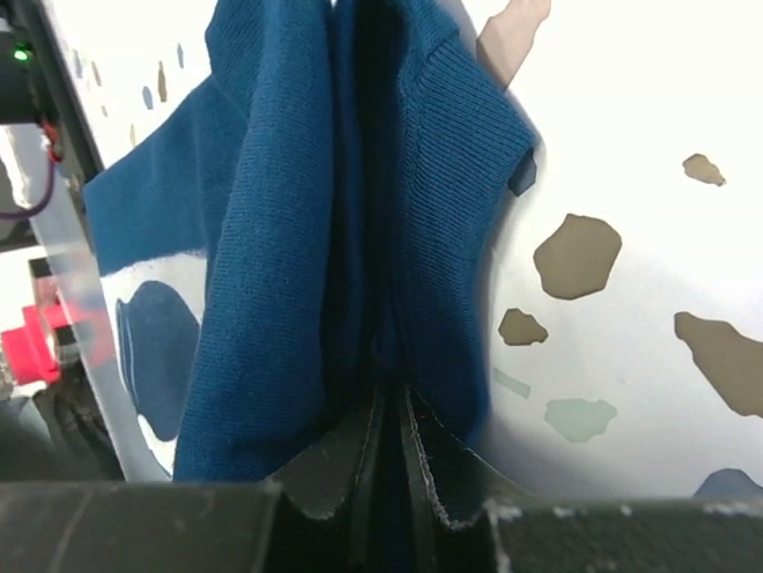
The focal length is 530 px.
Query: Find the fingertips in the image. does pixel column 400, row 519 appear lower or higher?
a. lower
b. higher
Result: a
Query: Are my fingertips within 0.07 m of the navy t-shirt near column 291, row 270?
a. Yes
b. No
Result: a
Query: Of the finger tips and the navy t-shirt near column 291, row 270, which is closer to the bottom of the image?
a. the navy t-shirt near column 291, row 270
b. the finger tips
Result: b
